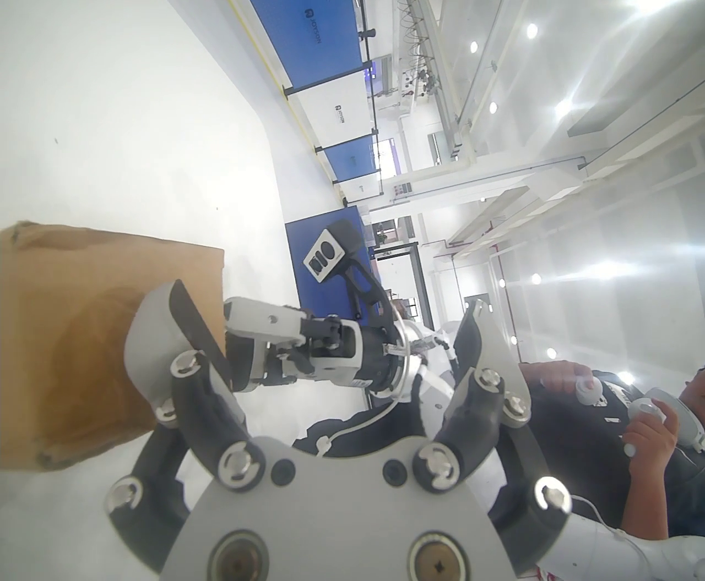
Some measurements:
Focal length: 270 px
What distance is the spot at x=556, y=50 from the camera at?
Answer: 3.57 m.
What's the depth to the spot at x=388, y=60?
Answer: 5.28 m.
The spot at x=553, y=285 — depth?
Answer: 5.41 m.
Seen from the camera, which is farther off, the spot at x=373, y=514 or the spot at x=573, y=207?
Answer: The spot at x=573, y=207.
